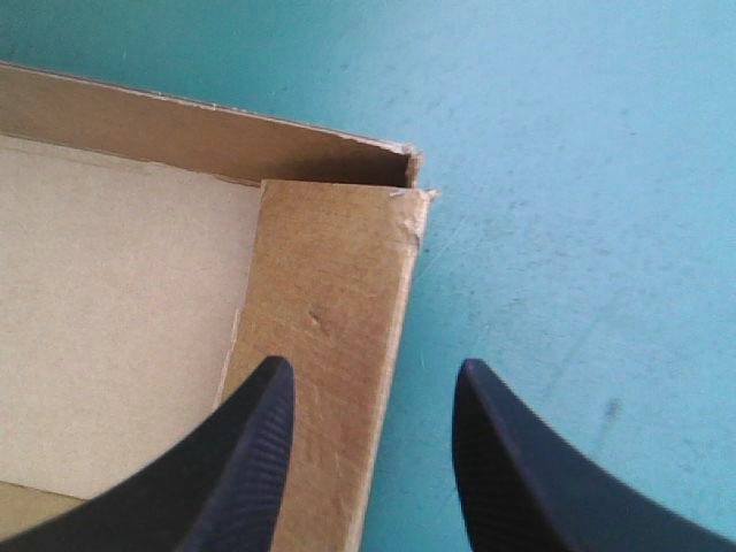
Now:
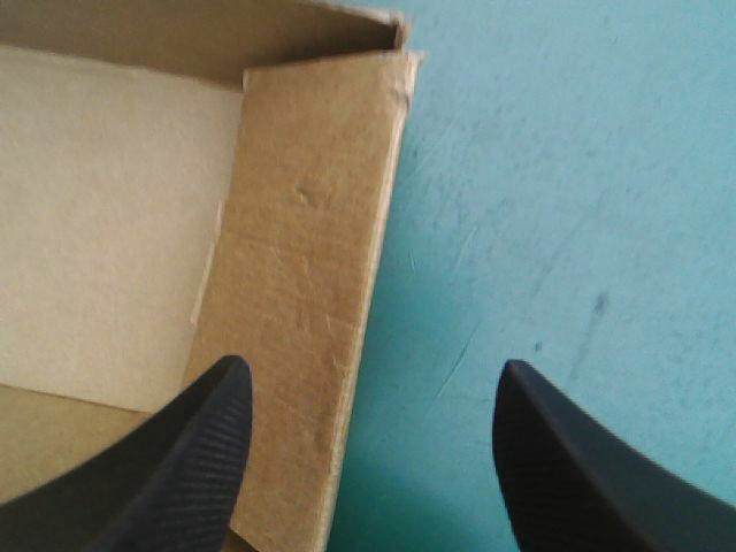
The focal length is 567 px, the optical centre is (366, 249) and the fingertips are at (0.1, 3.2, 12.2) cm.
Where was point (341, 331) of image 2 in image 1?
[349, 473]
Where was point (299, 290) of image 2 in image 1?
[310, 419]
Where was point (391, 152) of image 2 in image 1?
[400, 293]
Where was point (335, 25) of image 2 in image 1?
[347, 149]
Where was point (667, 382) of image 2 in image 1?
[677, 491]
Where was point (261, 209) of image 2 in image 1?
[275, 325]
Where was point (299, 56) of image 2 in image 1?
[314, 173]
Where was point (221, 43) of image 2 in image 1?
[237, 151]
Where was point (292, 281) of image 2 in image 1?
[303, 408]
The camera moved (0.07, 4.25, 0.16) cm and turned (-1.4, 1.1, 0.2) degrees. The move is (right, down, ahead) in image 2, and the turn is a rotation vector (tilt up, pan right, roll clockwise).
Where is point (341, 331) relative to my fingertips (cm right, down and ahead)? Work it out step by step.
Match in image 1: (349, 473)
Lens distortion: small
Without the rotation = (349, 473) rotated by (1.4, -1.1, -0.2) degrees = (339, 457)
Shift in y = 457 − 331 = 126 px
Pixels from centre = 457 − 249 = 208 px
Depth = (focal length × move down − pixels from centre × move ahead) ÷ shift = (567 × 4.25 − 208 × 0.16) ÷ 126 = (2409.75 − 33.28) ÷ 126 = 2376.47 ÷ 126 = 18.9 cm
Right of the camera = (x − centre x) × depth ÷ focal length = (341 − 366) × 18.9 ÷ 567 = -0.8 cm
Down from the camera = (y − centre y) × depth ÷ focal length = (331 − 249) × 18.9 ÷ 567 = 2.7 cm
From the fingertips = (right, down, depth) − fingertips = (-0.8, 2.7, 18.9) − (0.1, 3.2, 12.2) = (-0.9, -0.5, 6.7) cm
Between the fingers? no
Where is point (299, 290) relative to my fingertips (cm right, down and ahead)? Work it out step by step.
Match in image 1: (310, 419)
Lens distortion: small
Without the rotation = (310, 419) rotated by (1.4, -1.1, -0.2) degrees = (300, 405)
Shift in y = 405 − 290 = 115 px
Pixels from centre = 405 − 249 = 156 px
Depth = (focal length × move down − pixels from centre × move ahead) ÷ shift = (567 × 4.25 − 156 × 0.16) ÷ 115 = (2409.75 − 24.96) ÷ 115 = 2384.79 ÷ 115 = 20.7 cm
Right of the camera = (x − centre x) × depth ÷ focal length = (299 − 366) × 20.7 ÷ 567 = -2.4 cm
Down from the camera = (y − centre y) × depth ÷ focal length = (290 − 249) × 20.7 ÷ 567 = 1.5 cm
From the fingertips = (right, down, depth) − fingertips = (-2.4, 1.5, 20.7) − (0.1, 3.2, 12.2) = (-2.5, -1.7, 8.5) cm
Between the fingers? no
